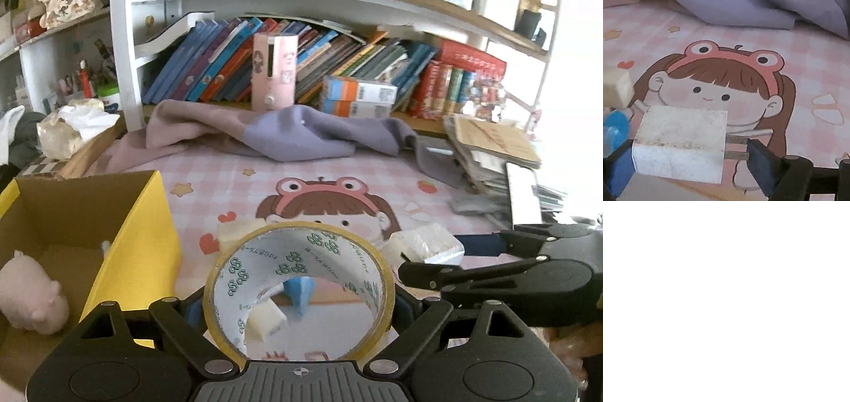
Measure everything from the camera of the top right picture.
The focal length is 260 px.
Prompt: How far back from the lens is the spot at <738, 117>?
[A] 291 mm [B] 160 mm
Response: [A] 291 mm

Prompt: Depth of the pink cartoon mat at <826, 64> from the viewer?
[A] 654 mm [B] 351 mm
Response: [B] 351 mm

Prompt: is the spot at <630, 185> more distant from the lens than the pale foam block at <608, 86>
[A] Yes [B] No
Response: [B] No

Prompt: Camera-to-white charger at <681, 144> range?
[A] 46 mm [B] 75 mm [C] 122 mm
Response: [C] 122 mm

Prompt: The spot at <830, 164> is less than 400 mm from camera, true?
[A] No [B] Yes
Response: [B] Yes

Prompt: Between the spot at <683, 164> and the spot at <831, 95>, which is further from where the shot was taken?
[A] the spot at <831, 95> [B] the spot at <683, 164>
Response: [A] the spot at <831, 95>

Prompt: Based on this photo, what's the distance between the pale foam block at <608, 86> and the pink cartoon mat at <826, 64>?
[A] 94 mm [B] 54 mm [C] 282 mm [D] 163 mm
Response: [C] 282 mm

